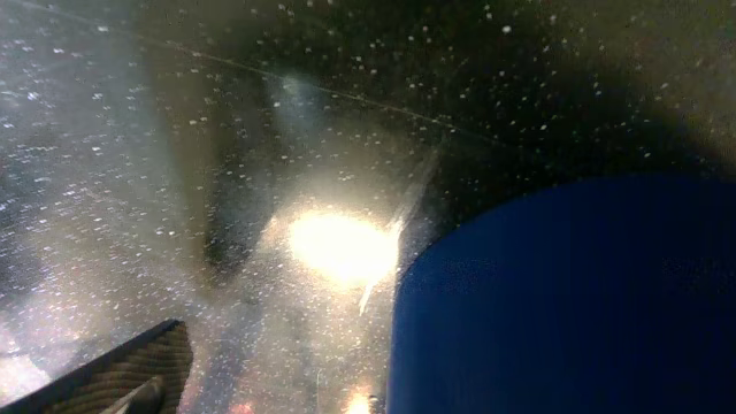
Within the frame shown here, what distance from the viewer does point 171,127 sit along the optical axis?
71 mm

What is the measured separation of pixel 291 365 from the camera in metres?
0.120

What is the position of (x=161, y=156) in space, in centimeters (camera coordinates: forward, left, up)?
(7.5, 4.1, 1.1)

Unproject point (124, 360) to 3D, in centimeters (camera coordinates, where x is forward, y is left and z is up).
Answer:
(7.4, 4.8, -3.0)

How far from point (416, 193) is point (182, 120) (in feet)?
0.152

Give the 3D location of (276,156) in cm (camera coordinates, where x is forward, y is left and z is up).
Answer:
(7.2, 1.7, 1.0)

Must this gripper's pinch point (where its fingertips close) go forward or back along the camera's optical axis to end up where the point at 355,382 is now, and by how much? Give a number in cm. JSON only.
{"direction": "forward", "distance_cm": 2.3}

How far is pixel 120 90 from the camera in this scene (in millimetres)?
67

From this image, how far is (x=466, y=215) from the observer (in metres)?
0.076

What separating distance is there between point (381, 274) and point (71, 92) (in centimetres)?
7.2

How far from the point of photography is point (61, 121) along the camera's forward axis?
73mm

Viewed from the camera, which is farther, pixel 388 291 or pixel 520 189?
pixel 388 291

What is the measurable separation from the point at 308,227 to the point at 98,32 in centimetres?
5.0

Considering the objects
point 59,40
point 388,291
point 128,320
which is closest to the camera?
point 59,40

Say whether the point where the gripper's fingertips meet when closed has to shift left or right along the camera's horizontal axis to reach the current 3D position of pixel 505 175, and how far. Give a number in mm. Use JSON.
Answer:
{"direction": "right", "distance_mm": 25}

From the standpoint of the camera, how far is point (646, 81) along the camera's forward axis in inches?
2.24

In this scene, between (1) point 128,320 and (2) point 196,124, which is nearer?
(2) point 196,124

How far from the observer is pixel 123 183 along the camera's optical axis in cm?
8.1

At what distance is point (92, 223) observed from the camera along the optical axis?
0.294ft

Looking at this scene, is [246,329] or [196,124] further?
[246,329]

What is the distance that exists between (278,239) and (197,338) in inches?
2.19

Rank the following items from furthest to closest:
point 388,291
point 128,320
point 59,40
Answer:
1. point 128,320
2. point 388,291
3. point 59,40

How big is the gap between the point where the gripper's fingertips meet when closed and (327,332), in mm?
14

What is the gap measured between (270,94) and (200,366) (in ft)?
0.341

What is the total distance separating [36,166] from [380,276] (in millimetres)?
79

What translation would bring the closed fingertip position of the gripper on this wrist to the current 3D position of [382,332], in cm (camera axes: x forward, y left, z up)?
(0.5, -0.4, -0.3)

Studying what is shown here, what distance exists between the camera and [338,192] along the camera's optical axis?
0.076 m
